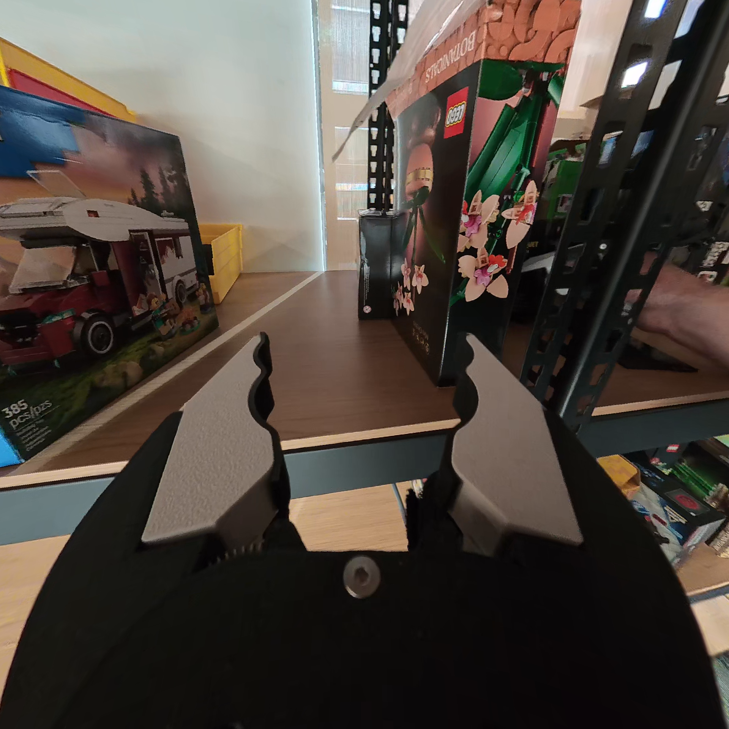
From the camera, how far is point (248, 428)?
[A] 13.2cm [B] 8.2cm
[B] 8.2cm
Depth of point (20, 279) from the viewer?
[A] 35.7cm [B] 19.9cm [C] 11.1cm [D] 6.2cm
[B] 19.9cm
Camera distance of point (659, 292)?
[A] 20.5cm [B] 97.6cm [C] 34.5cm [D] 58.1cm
[C] 34.5cm
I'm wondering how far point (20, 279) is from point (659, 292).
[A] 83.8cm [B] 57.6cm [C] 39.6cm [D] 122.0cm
[B] 57.6cm
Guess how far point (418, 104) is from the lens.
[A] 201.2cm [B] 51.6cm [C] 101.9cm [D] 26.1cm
[D] 26.1cm
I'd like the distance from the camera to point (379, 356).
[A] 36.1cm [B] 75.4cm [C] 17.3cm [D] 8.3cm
[A] 36.1cm
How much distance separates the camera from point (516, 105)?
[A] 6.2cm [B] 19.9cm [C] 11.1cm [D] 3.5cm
[B] 19.9cm
